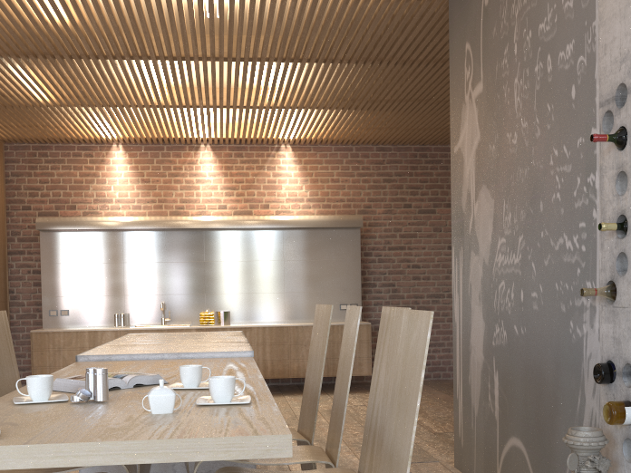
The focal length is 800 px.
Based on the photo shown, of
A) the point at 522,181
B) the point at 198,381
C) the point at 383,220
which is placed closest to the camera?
the point at 198,381

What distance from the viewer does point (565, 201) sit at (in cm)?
374

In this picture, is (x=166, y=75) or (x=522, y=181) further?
(x=166, y=75)

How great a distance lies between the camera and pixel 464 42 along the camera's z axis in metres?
5.31

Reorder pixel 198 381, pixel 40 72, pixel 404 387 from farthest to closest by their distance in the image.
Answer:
1. pixel 40 72
2. pixel 198 381
3. pixel 404 387

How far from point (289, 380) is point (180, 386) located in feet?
25.2

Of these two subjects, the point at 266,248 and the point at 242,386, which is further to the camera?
the point at 266,248

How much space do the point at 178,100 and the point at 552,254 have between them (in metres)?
5.40

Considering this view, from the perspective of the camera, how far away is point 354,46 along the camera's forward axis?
6716mm

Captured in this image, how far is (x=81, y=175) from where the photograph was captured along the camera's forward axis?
1057 cm

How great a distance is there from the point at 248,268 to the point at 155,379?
279 inches

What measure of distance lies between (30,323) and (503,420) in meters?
7.58

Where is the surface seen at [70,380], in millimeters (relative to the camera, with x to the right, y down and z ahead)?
(-966, 566, 3093)

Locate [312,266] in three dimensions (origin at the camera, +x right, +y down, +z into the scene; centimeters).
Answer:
(-4, 40, 1041)

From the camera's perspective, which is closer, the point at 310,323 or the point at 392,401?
the point at 392,401

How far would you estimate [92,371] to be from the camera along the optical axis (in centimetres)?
275

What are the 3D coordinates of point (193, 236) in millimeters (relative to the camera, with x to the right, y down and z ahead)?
(-1564, 15, 10265)

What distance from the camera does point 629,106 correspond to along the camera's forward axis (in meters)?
3.18

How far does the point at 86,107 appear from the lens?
8.63m

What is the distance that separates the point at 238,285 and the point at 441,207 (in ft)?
9.95

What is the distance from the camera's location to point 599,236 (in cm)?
339

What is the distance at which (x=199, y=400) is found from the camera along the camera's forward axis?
2.67m

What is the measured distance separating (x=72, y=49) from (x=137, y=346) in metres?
2.79
